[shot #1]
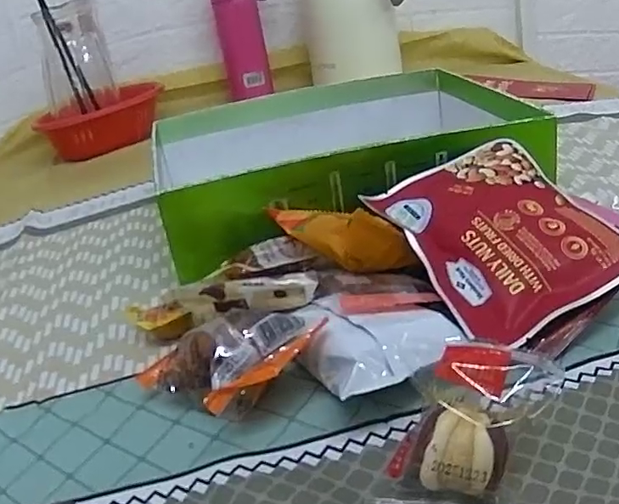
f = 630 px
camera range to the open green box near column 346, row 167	40.2 centimeters.
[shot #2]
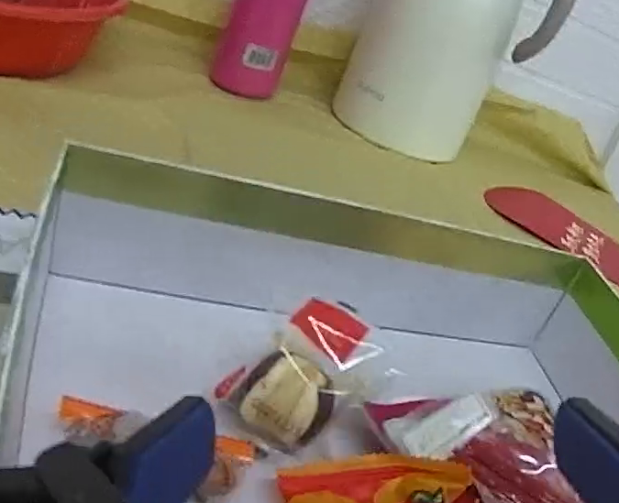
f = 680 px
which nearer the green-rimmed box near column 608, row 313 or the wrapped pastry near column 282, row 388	The wrapped pastry.
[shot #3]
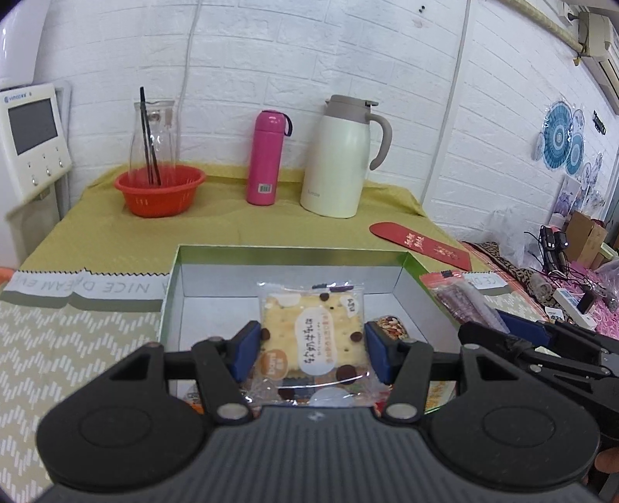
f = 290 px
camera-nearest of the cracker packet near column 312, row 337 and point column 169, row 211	The cracker packet near column 312, row 337.
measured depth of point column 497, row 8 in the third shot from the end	98.9 centimeters.
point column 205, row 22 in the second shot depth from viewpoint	61.5 centimeters.
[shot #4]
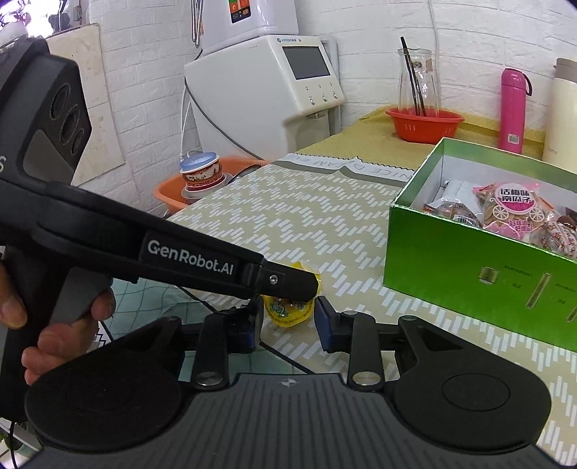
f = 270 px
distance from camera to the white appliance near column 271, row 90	58.6 centimeters.
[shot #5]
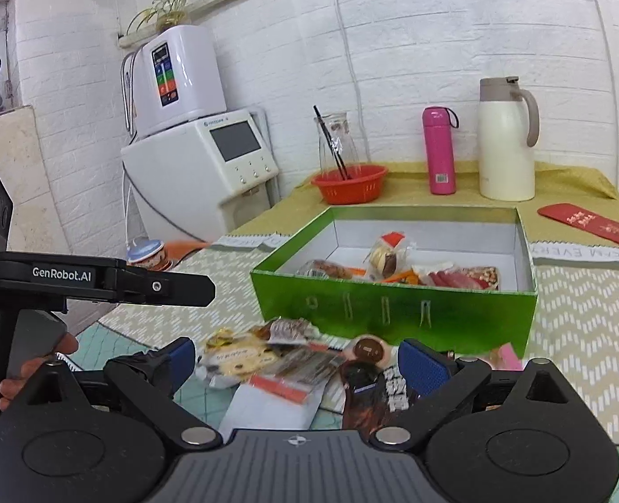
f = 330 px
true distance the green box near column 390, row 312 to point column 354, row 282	4.2 centimeters.
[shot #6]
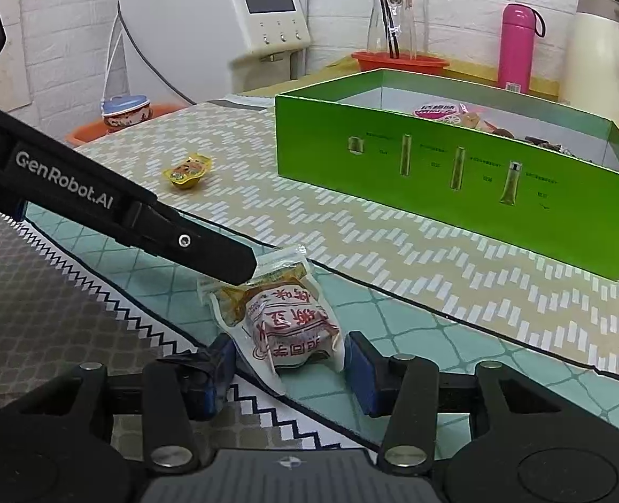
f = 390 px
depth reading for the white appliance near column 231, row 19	67.9 centimeters.
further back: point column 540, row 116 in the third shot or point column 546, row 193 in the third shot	Point column 546, row 193 in the third shot.
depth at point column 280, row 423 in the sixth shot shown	14.1 centimeters.
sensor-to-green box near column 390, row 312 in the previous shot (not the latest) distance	28.1 centimeters.
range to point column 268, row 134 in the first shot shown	59.3 centimeters.
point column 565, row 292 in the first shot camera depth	30.2 centimeters.
